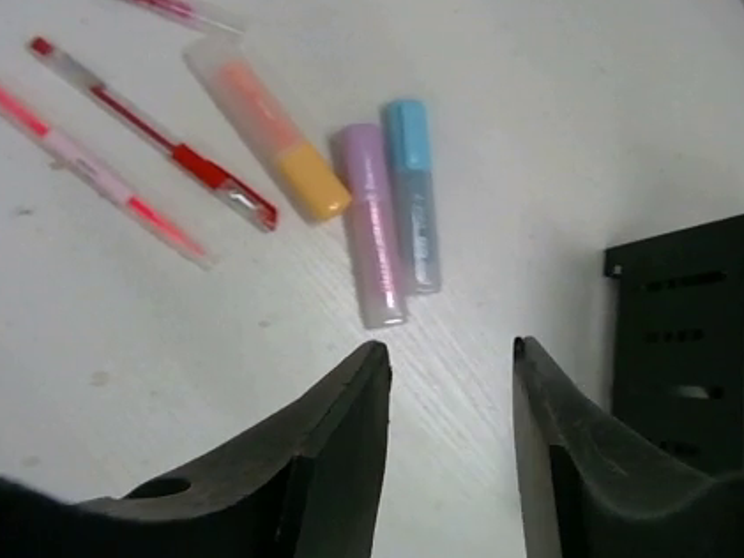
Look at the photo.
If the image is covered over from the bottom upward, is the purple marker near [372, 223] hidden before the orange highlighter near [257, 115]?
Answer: yes
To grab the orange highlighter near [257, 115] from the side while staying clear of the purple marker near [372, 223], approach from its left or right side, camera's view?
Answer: left
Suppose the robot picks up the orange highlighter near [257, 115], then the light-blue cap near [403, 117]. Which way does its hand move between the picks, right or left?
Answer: right
